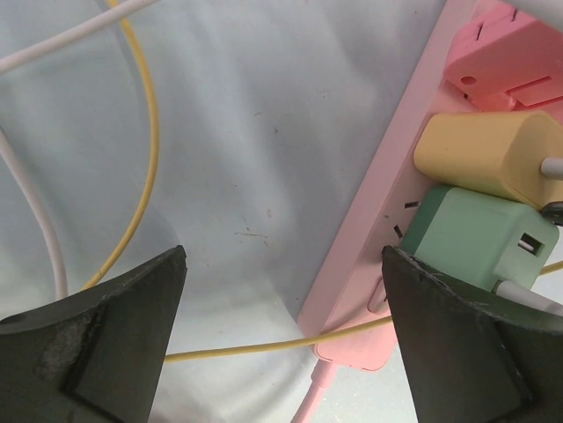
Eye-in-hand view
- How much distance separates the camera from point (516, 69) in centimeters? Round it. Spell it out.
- Twelve centimetres
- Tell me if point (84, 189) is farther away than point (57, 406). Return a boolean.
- True
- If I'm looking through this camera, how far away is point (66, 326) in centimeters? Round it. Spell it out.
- Seven centimetres
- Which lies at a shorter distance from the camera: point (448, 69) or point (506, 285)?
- Point (506, 285)
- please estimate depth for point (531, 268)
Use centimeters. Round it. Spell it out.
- Twelve centimetres
